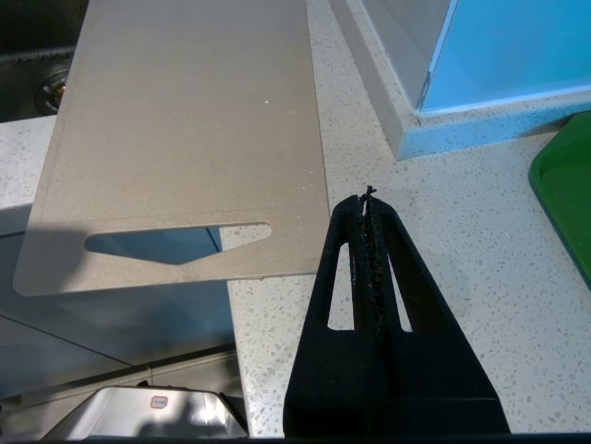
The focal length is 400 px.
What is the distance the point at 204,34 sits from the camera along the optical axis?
43.6 cm

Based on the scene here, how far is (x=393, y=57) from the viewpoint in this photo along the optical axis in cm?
34.6

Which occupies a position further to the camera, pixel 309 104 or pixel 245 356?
pixel 309 104

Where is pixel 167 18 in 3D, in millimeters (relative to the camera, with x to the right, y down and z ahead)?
(-141, -224, 448)

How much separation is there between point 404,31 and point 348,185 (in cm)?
13.3

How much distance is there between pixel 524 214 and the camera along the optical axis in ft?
1.075

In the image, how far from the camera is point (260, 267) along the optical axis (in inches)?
12.08

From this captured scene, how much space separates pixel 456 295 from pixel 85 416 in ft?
2.522

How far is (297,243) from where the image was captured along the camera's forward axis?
316 mm

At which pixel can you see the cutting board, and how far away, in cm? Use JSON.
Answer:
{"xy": [183, 142], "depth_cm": 36.6}

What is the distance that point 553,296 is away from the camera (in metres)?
0.294

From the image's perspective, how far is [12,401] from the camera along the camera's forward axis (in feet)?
3.305

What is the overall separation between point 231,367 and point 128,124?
31.67 inches

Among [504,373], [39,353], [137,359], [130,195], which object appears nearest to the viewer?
[504,373]

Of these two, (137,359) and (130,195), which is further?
(137,359)

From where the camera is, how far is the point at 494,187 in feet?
1.119

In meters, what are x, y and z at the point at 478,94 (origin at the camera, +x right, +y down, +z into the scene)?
(0.154, -0.108, 0.324)

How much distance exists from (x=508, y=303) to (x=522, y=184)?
0.116 m
